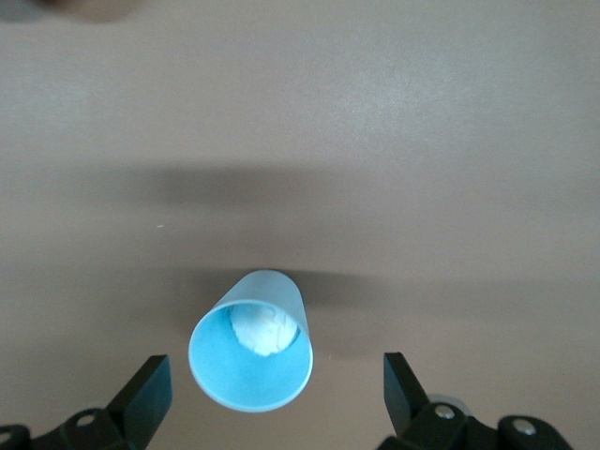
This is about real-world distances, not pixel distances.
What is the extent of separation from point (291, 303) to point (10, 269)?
0.796ft

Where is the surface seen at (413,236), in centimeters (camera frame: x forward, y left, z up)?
(27.8, -8.6, -0.8)

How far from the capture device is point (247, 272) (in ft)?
0.96

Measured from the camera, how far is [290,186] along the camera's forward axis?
27.3 cm

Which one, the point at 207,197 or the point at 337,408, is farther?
the point at 337,408

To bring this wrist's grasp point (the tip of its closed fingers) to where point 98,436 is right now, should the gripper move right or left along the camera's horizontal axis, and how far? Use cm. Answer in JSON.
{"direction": "left", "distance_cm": 4.3}

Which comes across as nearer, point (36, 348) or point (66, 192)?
point (66, 192)

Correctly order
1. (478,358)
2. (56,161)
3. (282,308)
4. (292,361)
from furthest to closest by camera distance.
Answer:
(478,358), (56,161), (292,361), (282,308)

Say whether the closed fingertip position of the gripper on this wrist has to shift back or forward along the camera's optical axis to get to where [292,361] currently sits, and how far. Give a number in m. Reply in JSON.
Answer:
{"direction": "forward", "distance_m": 0.091}

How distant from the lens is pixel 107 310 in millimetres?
305

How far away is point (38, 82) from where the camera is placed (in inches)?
10.36

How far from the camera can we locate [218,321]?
0.27 meters

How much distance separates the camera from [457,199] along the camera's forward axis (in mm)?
270

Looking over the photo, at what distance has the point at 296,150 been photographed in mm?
267

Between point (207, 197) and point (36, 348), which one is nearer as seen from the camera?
point (207, 197)

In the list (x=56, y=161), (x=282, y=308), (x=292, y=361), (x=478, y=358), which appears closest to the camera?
(x=282, y=308)

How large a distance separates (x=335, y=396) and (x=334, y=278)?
0.11 meters

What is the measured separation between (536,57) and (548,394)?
27.0cm

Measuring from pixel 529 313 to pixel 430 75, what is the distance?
0.20 meters

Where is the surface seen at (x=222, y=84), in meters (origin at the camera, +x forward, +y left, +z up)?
(0.258, 0.057, 0.101)

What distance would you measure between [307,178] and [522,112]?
0.520 feet

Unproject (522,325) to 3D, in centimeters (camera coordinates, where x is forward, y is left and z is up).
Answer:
(29.2, -17.9, -8.1)

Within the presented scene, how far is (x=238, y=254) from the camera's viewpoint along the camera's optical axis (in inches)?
11.34

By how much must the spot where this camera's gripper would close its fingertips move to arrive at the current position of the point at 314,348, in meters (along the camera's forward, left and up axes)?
(0.141, -0.021, -0.043)

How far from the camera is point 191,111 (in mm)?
263

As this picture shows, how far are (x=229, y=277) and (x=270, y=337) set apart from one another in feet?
0.19

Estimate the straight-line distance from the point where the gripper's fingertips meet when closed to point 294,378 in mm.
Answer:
82
